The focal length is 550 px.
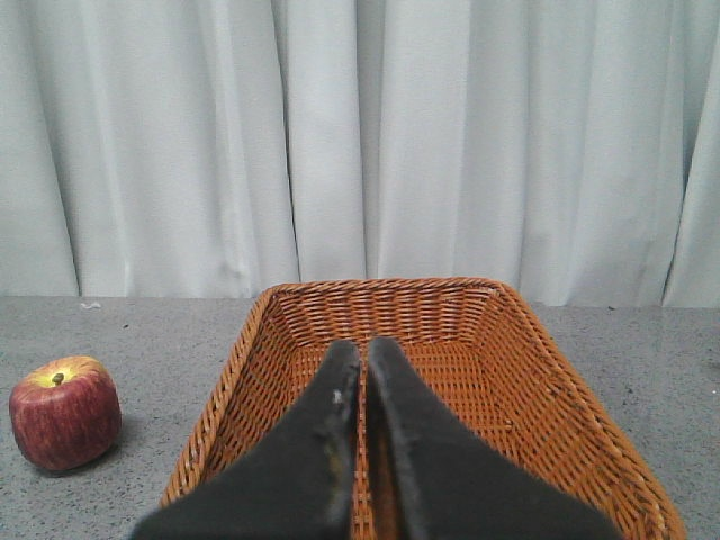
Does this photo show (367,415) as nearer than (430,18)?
Yes

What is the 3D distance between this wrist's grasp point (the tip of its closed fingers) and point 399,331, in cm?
42.8

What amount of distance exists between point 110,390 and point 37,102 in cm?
39.4

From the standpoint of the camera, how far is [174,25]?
59.3 centimetres

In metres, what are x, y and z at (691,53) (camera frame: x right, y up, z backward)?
(0.341, 0.200, -0.577)

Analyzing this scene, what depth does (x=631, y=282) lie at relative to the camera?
64.0 centimetres

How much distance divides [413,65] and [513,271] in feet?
0.87

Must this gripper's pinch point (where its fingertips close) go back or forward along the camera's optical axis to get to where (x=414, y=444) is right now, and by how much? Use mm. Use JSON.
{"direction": "back", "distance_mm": 45}

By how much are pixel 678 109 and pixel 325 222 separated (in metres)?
0.39

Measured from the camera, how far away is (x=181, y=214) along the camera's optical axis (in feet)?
2.16

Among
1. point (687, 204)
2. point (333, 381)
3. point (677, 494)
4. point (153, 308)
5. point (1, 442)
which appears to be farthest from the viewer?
point (153, 308)

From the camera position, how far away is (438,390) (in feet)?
1.49

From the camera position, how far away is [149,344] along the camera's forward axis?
0.57 meters

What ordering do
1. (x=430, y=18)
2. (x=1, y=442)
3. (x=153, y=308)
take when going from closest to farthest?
1. (x=1, y=442)
2. (x=430, y=18)
3. (x=153, y=308)

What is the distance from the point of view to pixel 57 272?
0.69 meters

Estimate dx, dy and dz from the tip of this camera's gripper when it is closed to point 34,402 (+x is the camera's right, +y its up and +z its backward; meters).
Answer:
(-0.212, -0.068, -0.247)

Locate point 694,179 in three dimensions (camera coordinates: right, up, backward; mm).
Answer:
(359, 73, -601)

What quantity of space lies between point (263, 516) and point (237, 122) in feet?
1.94

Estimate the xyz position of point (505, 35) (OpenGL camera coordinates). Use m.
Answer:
(0.152, 0.222, -0.584)

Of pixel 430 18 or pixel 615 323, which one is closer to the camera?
pixel 430 18

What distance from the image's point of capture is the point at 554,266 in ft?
2.17

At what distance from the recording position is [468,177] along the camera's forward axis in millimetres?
623

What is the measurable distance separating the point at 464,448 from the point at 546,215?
0.62m

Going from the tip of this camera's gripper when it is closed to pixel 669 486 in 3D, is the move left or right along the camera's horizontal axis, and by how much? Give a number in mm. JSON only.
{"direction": "right", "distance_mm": 205}

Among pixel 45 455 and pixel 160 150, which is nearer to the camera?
pixel 45 455

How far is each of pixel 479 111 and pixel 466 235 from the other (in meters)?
0.14

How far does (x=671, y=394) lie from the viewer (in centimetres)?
47.7
